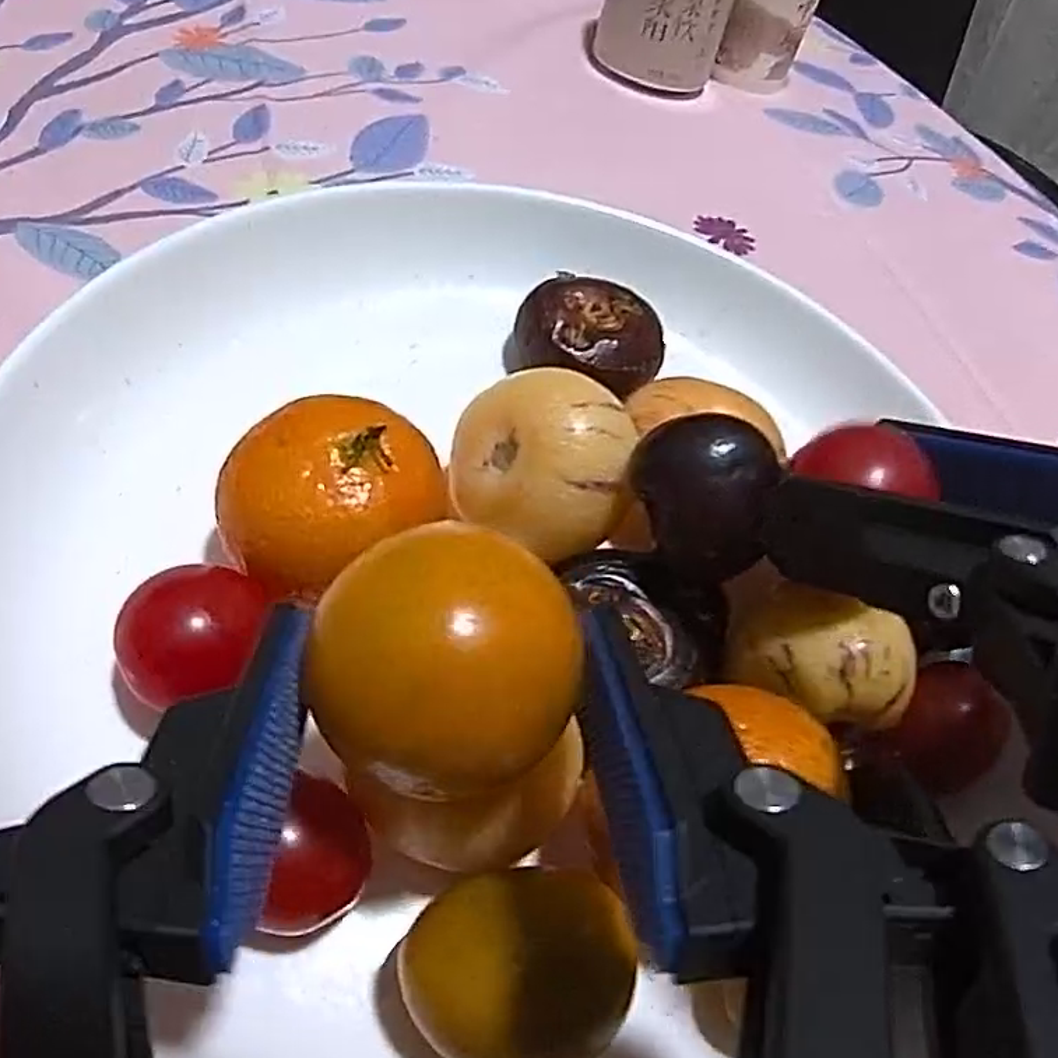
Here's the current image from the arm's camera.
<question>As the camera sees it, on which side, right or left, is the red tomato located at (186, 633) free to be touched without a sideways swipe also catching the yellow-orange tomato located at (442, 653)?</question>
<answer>Left.</answer>
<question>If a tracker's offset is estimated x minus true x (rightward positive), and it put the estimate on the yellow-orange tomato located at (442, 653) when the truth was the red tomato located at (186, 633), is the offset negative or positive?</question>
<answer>Positive.</answer>
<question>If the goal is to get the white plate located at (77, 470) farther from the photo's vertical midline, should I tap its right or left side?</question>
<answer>Right.</answer>
